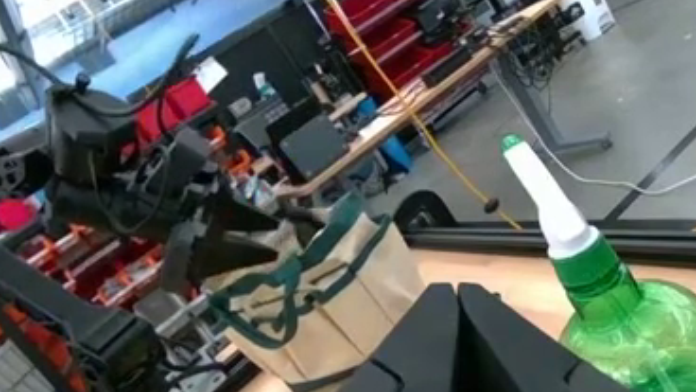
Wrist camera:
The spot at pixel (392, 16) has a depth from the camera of 5.01 metres.
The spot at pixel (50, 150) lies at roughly 0.56 metres from the camera.
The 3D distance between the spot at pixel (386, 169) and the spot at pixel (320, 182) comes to 2.97 metres.
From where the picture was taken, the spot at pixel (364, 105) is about 4.98 metres away.
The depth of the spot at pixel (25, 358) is 2.63 metres.
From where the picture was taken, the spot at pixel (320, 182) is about 2.46 metres away.
